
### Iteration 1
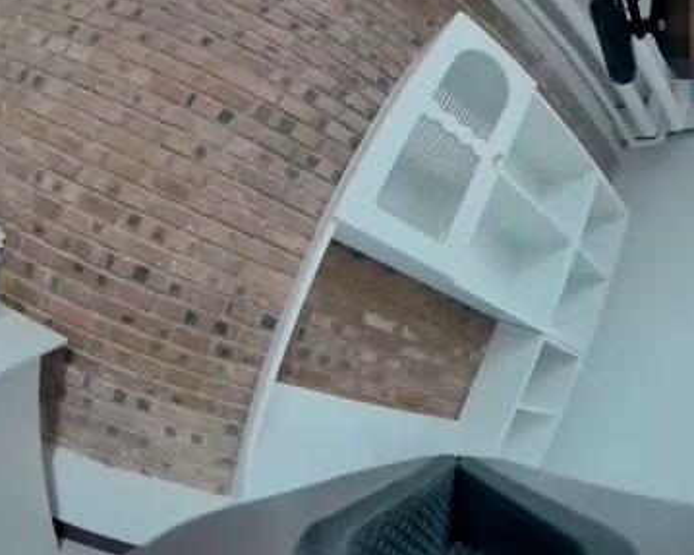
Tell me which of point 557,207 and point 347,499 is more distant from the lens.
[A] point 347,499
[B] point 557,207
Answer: [B]

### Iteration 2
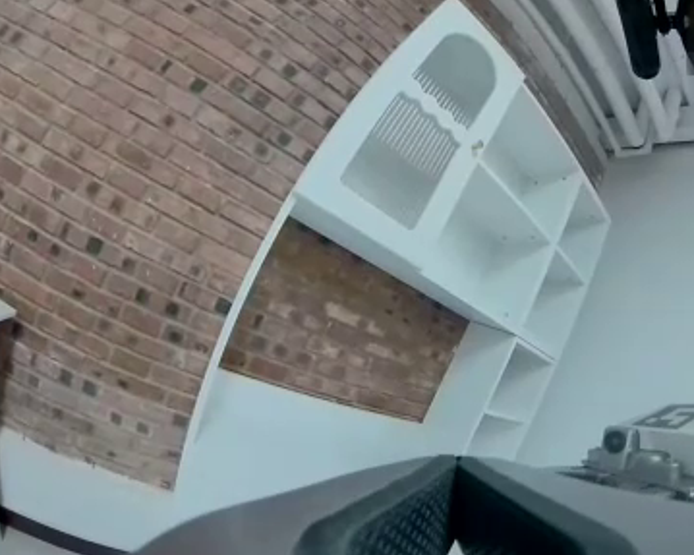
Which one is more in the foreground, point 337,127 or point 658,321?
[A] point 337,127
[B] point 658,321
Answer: [A]
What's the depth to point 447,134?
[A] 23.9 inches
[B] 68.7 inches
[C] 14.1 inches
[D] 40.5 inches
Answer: [A]
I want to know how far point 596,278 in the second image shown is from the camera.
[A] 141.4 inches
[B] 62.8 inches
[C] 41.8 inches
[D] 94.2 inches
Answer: [C]
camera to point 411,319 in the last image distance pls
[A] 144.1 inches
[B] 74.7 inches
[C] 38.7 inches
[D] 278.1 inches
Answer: [C]
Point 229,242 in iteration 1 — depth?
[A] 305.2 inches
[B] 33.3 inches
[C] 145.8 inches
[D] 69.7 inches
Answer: [B]
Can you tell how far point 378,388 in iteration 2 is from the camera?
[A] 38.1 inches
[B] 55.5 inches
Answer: [A]
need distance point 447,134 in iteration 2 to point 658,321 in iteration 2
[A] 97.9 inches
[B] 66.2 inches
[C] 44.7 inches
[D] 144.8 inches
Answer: [C]
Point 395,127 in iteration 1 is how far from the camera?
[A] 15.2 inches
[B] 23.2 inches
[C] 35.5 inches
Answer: [B]
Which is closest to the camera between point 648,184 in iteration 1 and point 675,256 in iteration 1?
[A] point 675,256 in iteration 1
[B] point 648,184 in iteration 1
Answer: [A]
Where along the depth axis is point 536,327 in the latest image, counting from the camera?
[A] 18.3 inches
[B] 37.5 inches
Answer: [B]
